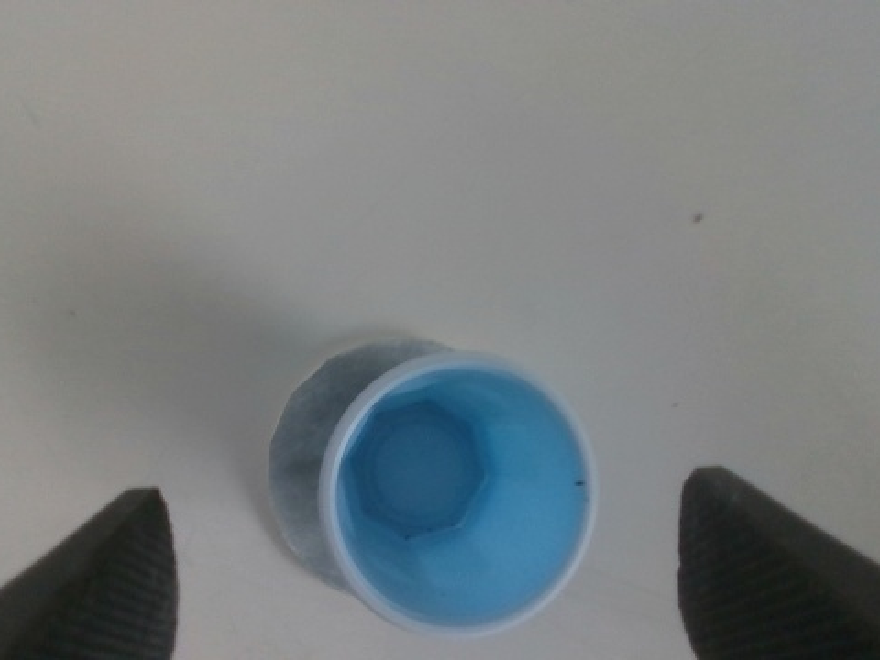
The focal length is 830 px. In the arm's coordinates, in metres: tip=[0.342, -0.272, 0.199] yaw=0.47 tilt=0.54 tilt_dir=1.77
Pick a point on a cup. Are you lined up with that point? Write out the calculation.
Cup: at (433, 464)
Where the gripper would land: (354, 485)
Gap right in the picture ≈ 0.027 m
Gap up in the picture ≈ 0.005 m
Picture right, in the arm's axes = (cos(yaw), sin(yaw)) = (cos(0.47), sin(0.47)) = (0.892, 0.453)
Picture up, in the arm's axes = (-sin(yaw), cos(yaw)) = (-0.453, 0.892)
Move = gap right · picture right + gap up · picture up = 0.027 · (0.892, 0.453) + 0.005 · (-0.453, 0.892) = (0.022, 0.017) m
New position = tip + move = (0.342, -0.272) + (0.022, 0.017) = (0.364, -0.255) m
Distance to move = √(0.022² + 0.017²) = 0.028 m
Lined up (within 0.02 m)? 0.028 ≥ 0.02, so no
